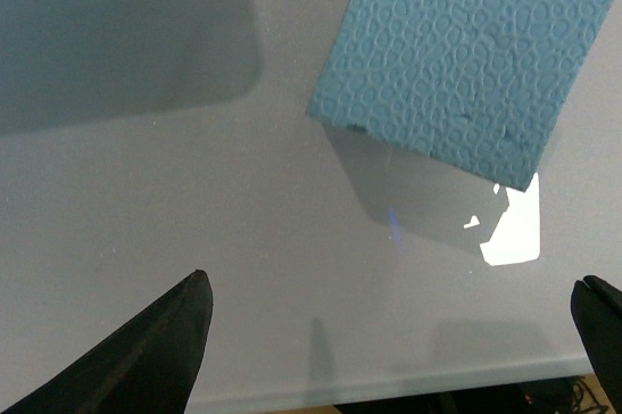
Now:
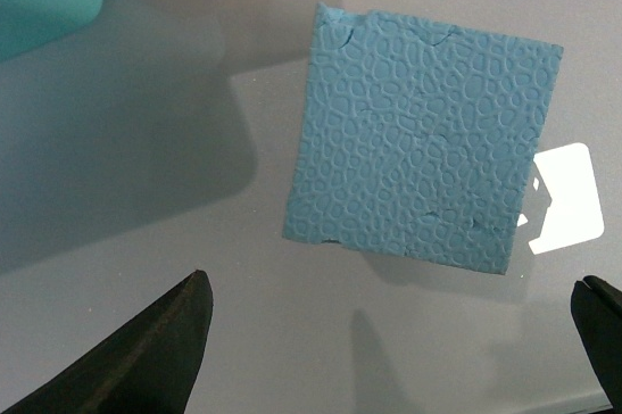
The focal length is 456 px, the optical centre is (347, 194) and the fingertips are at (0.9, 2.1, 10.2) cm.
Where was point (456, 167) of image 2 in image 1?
[499, 71]
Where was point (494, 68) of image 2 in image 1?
out of view
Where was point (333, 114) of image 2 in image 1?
out of view
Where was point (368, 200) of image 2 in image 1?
[404, 90]
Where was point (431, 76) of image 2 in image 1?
out of view
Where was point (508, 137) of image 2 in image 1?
[557, 49]
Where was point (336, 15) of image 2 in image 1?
out of view
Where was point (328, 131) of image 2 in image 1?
[377, 6]
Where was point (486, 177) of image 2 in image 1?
[526, 88]
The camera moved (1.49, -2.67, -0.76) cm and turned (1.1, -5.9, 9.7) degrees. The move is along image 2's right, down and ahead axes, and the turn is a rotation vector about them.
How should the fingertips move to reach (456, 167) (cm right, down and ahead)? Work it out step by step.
In image 1: (499, 71)
Lens distortion: small
With the camera's turn undone = (499, 71) rotated by (-1.1, 5.9, -9.7) degrees = (529, 47)
Parallax in y = 47 - 167 = -120 px
Pixels from centre = 47 - 194 = -147 px
Depth = (focal length · move down - pixels from centre · move ahead) / parallax = (456 · (-2.67) - (-147) · (-0.76)) / (-120) = (-1217.52 - 111.72) / (-120) = -1329.24 / (-120) = 11.1 cm
Right of the camera = (x - centre x) · depth / focal length = (456 - 347) · 11.1 / 456 = 2.7 cm
Down from the camera = (y - centre y) · depth / focal length = (167 - 194) · 11.1 / 456 = -0.7 cm
Offset = (right, down, depth) - fingertips = (2.7, -0.7, 11.1) - (0.9, 2.1, 10.2) = (1.8, -2.8, 0.9) cm
Between the fingers? no
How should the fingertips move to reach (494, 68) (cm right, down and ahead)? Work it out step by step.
In image 1: out of view, so can't triangulate
Estimated depth ≈ 10.6 cm
Right of the camera = (x - centre x) · depth / focal length = (494 - 347) · 10.6 / 456 = 3.4 cm
Down from the camera = (y - centre y) · depth / focal length = (68 - 194) · 10.6 / 456 = -2.9 cm
Offset = (right, down, depth) - fingertips = (3.4, -2.9, 10.6) - (0.9, 2.1, 10.2) = (2.5, -5.0, 0.4) cm
Between the fingers? no
